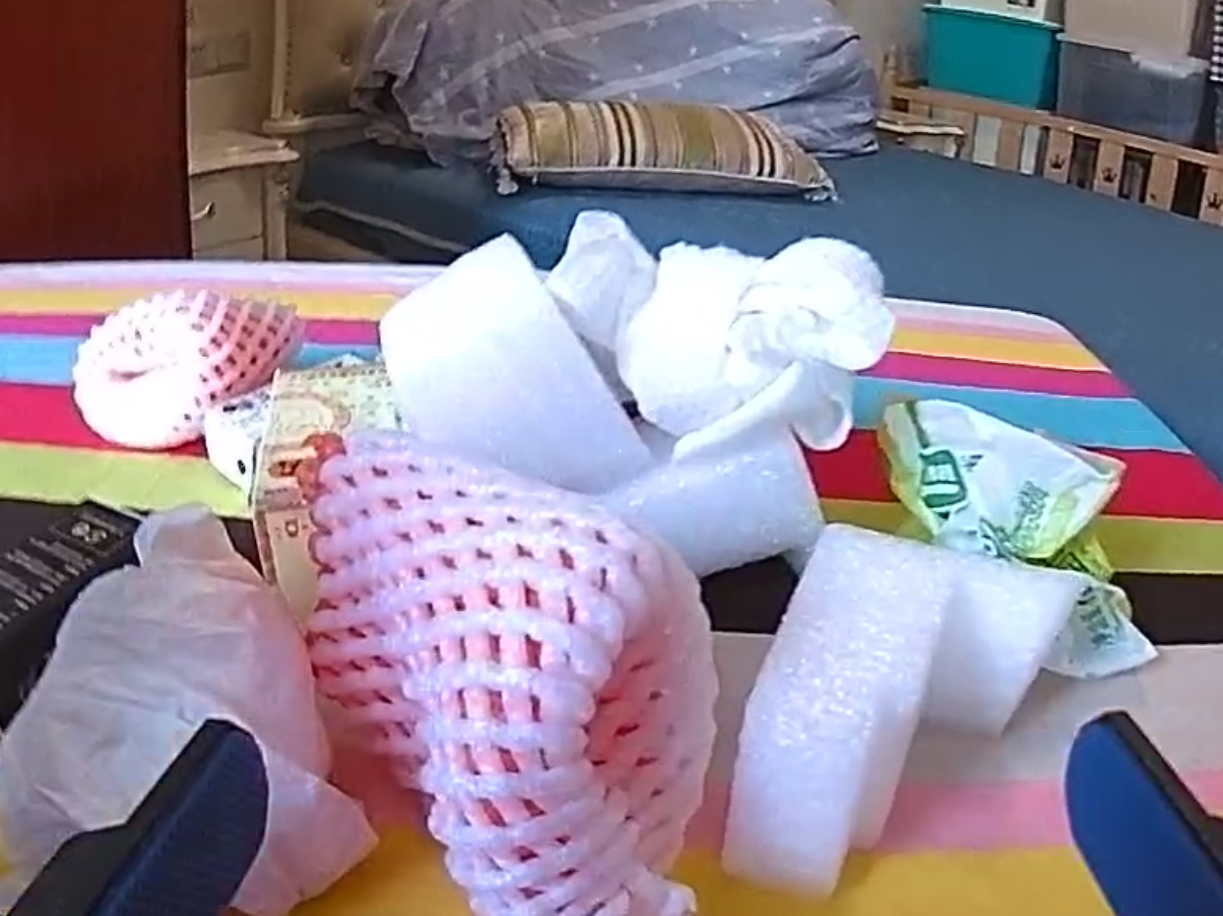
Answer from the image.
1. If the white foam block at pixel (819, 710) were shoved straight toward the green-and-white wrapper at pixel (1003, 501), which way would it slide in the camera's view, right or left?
right
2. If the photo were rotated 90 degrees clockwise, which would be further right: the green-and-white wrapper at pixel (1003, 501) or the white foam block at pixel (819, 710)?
the green-and-white wrapper
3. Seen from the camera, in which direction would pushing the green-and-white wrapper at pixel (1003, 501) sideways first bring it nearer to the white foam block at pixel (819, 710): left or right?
left
